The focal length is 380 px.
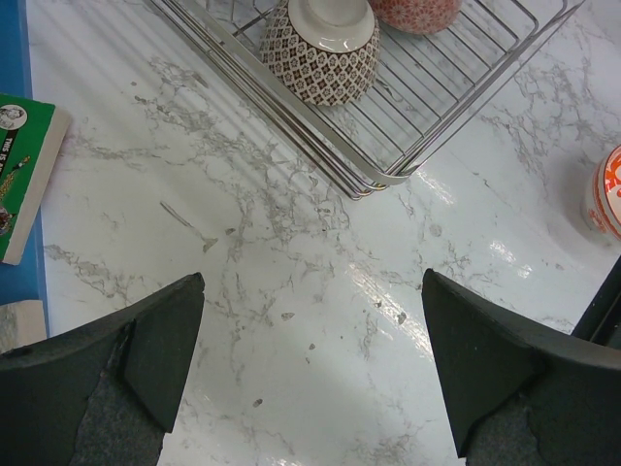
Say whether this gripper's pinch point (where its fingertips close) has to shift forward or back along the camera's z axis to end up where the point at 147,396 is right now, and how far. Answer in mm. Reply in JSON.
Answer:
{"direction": "back", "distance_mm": 49}

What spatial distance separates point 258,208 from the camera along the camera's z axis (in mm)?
347

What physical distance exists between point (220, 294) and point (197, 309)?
18.7 cm

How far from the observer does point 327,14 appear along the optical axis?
1.000 ft

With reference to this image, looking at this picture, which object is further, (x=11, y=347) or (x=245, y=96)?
(x=245, y=96)

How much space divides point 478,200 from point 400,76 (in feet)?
0.514

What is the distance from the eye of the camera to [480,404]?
0.316 feet

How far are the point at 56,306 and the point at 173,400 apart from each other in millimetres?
244

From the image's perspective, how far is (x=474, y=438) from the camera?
0.100m

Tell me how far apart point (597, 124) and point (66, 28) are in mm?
576

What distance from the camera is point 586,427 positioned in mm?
60

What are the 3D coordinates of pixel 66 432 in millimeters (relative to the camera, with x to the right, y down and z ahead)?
(-46, 36, 69)

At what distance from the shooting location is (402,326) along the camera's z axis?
1.128 feet

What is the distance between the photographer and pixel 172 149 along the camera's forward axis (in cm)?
34.6

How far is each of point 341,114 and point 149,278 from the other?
9.36 inches

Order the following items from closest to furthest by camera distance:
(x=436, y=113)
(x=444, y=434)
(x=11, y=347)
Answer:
(x=11, y=347)
(x=444, y=434)
(x=436, y=113)

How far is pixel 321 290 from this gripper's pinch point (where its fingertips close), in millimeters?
192

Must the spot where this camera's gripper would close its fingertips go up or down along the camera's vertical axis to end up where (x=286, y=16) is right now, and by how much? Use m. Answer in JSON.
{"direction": "up", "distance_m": 0.190}

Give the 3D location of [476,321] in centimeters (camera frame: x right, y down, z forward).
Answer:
(4.2, 2.3, 9.8)

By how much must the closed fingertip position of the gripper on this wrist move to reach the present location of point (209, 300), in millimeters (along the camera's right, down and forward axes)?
(-89, 37, 171)

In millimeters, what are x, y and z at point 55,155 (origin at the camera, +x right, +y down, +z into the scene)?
(-217, -66, 314)

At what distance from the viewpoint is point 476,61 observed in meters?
0.431

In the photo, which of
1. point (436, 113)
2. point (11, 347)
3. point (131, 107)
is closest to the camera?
point (11, 347)

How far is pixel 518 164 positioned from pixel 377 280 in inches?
8.17

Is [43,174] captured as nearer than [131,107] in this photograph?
Yes

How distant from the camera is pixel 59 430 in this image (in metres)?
0.067
